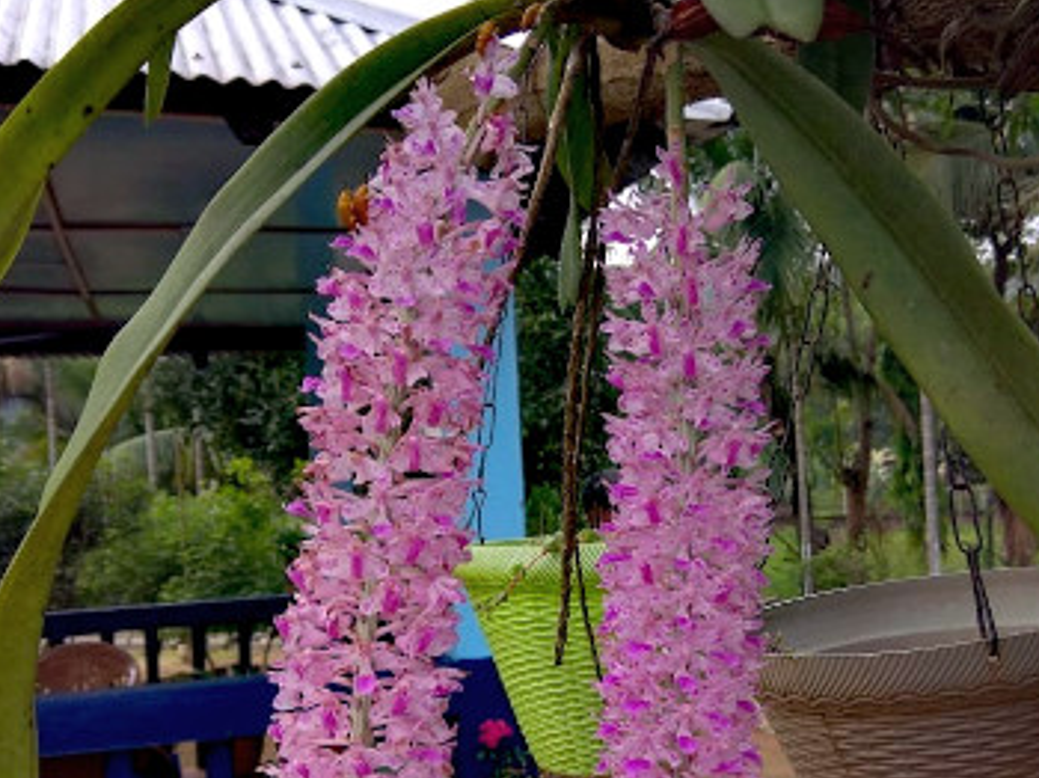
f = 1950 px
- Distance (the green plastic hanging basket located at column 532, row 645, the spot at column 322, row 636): 55.4 cm
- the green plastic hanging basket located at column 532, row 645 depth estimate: 127.2 cm
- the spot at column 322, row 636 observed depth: 72.5 cm
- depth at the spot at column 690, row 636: 74.9 cm
